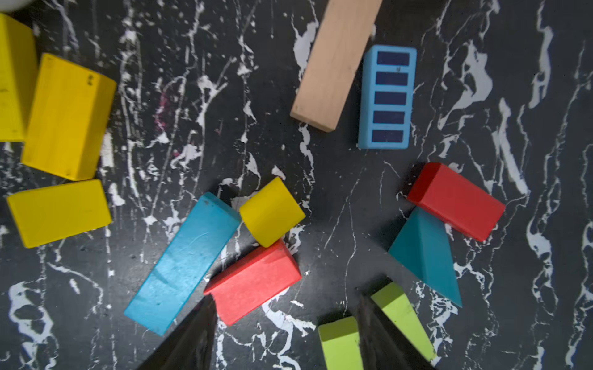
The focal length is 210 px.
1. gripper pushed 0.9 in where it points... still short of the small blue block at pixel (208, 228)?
Yes.
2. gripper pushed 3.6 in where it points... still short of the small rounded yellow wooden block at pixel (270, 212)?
No.
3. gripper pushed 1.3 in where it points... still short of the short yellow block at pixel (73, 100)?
Yes.
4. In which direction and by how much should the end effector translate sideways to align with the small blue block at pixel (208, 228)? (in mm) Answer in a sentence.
The left-right offset of the small blue block at pixel (208, 228) with respect to the end effector is 50 mm to the left.
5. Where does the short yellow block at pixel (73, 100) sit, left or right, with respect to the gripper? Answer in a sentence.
The short yellow block at pixel (73, 100) lies to the gripper's left.
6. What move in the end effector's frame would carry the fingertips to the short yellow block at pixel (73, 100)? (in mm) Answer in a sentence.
Move 120 mm to the left, 77 mm up and 59 mm forward.
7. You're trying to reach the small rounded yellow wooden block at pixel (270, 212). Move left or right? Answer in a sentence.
With respect to the fingers, the small rounded yellow wooden block at pixel (270, 212) is located on the left.
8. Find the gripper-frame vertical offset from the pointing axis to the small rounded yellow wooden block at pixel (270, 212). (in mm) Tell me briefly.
You'd move 22 mm up.
